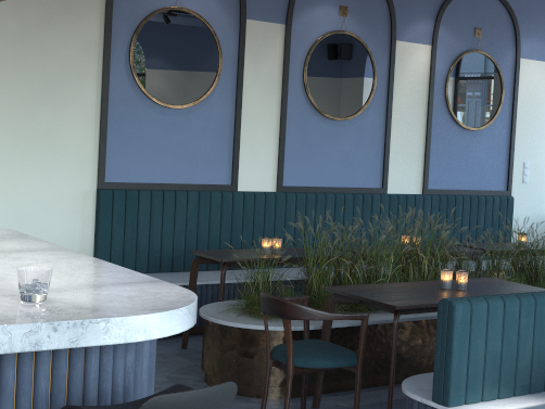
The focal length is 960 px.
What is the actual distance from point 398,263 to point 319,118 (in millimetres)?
2535

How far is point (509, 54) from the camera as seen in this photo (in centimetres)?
1033

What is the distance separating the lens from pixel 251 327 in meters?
6.07

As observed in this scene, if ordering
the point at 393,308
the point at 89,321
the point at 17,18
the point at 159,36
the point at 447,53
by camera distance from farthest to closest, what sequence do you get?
the point at 447,53
the point at 159,36
the point at 17,18
the point at 393,308
the point at 89,321

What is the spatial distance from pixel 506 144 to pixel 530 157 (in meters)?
0.42

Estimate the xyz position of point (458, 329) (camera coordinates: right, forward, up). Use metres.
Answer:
(0.86, 4.41, -0.58)

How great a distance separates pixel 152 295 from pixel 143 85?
197 inches

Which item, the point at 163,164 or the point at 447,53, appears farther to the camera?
the point at 447,53

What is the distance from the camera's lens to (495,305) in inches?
178

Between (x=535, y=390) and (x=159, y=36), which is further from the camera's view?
(x=159, y=36)

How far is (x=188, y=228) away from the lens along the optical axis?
329 inches

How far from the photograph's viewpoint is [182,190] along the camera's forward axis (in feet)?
27.4

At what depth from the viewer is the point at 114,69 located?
26.1 ft

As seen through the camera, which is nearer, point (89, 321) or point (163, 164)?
point (89, 321)

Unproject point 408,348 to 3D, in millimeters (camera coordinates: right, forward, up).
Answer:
(943, 6625, -999)

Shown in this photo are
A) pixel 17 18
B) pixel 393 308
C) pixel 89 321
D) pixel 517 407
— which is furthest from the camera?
pixel 17 18

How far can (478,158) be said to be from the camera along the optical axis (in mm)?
10220

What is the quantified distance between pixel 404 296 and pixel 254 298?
1.23m

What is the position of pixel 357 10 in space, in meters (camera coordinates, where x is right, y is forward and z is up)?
(0.82, 9.19, 1.87)

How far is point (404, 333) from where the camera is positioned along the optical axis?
6.59 metres

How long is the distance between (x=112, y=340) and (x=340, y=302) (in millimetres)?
3125

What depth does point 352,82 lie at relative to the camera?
30.2 ft

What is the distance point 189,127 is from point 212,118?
0.23 metres
